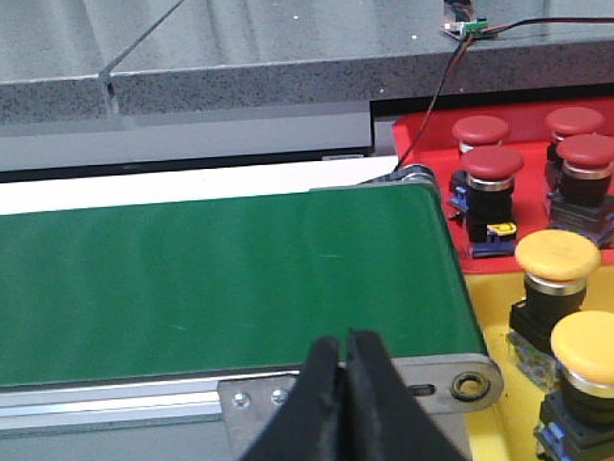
Input: Is the small circuit board at (460, 25) nearer than 100 cm to the camera or not?
Output: yes
Input: Can you tell how far the green belt at (189, 288) is from the camera, in cm? Digits only.
Output: 31.8
Input: Depth estimate for the spot at (610, 72), please. (Unit: cm) Digits only.
Output: 52.9
